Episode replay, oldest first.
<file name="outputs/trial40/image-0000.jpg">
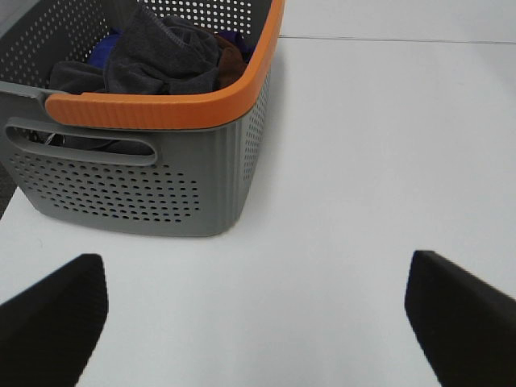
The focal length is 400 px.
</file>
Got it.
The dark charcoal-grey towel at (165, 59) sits 0.442 metres from the camera.
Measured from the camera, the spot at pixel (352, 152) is 0.515 metres away.
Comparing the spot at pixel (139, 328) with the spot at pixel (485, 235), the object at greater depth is the spot at pixel (485, 235).
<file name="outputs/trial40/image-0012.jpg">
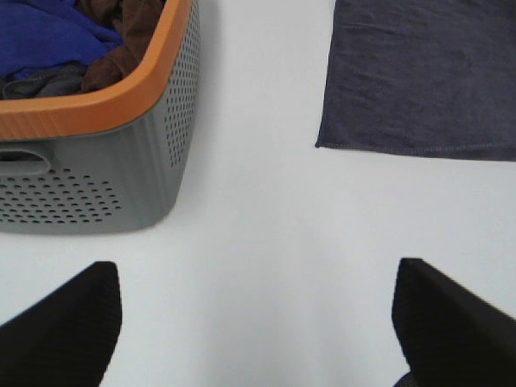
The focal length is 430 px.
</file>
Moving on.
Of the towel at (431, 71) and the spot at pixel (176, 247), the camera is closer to the spot at pixel (176, 247).
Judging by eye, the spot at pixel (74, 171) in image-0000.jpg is 0.343 metres from the camera.
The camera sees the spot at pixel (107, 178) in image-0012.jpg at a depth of 0.309 metres.
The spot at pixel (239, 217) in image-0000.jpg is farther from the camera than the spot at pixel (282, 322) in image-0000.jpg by 0.068 metres.
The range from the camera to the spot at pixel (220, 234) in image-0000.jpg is 0.425 metres.
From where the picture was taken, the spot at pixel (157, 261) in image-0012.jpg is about 0.388 metres away.
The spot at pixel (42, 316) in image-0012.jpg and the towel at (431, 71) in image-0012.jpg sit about 0.548 metres from each other.
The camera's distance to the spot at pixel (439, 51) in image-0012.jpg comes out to 0.556 metres.
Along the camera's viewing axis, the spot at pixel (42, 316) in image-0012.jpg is 0.087 metres out.
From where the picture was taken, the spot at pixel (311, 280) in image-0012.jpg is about 0.385 metres away.
